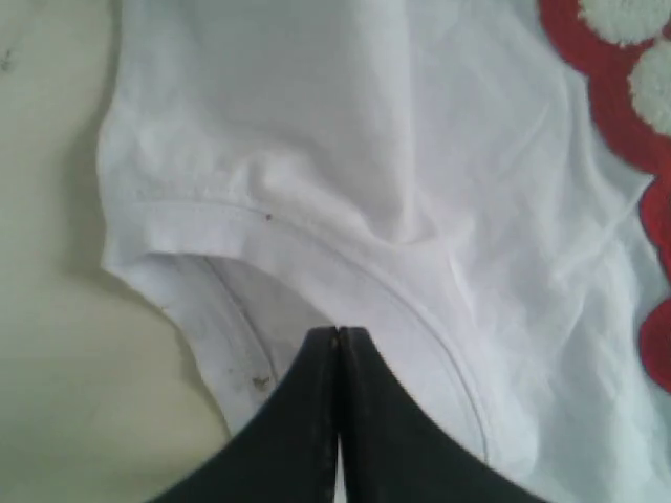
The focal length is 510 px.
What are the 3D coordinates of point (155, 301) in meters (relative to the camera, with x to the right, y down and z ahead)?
(-0.064, 0.026, 0.187)

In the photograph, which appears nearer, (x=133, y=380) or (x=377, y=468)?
(x=377, y=468)

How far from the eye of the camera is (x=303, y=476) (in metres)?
0.063

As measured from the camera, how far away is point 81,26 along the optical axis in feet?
0.532

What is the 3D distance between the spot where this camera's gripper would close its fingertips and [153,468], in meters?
0.121

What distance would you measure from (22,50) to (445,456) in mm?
170

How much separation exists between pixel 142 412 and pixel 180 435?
0.017 metres

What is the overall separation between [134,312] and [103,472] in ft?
0.217

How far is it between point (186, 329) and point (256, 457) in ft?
0.424

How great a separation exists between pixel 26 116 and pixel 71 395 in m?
0.101

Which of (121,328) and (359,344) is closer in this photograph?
(359,344)

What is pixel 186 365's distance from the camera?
0.191 meters

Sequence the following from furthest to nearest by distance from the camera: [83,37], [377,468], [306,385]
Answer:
[83,37]
[306,385]
[377,468]

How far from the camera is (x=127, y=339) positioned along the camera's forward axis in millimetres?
188

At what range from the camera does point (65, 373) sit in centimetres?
19.0

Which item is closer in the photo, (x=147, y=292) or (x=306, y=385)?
(x=306, y=385)

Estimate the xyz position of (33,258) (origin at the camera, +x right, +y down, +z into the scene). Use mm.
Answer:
(-104, 10, 180)

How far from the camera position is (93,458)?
0.198m

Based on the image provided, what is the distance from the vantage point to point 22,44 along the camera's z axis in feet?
0.535

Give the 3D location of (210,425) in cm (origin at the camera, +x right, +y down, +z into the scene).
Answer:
(-4.6, 7.4, 19.6)

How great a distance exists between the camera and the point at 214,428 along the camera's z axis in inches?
7.71

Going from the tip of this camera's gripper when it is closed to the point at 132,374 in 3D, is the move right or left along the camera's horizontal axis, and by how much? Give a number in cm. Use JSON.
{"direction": "left", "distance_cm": 7.5}

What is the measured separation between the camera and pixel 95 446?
0.197 m

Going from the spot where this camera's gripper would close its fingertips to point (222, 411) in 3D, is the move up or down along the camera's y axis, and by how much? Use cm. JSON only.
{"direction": "down", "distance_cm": 3.6}

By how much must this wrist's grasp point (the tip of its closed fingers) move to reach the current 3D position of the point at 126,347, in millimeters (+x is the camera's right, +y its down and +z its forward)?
(-77, 11, 69)

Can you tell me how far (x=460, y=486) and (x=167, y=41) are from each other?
6.36 inches

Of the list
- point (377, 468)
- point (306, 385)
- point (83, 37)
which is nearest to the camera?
point (377, 468)
